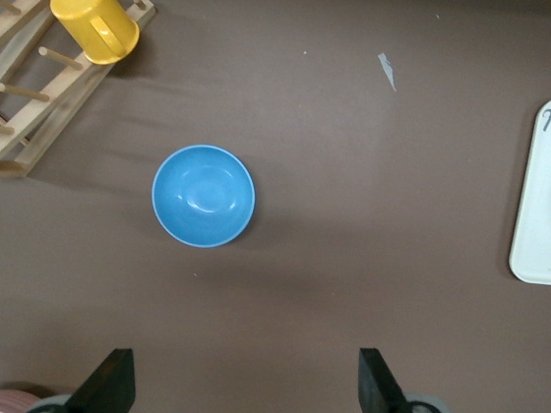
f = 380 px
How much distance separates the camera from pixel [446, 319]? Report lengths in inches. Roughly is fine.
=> 22 inches
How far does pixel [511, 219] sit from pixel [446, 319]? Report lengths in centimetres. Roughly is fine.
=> 17 centimetres
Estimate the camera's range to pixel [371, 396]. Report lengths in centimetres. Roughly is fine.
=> 13 centimetres
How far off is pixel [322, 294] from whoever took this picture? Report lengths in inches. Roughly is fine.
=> 22 inches
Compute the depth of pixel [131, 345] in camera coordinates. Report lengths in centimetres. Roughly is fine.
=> 58 centimetres
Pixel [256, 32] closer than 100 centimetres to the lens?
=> Yes
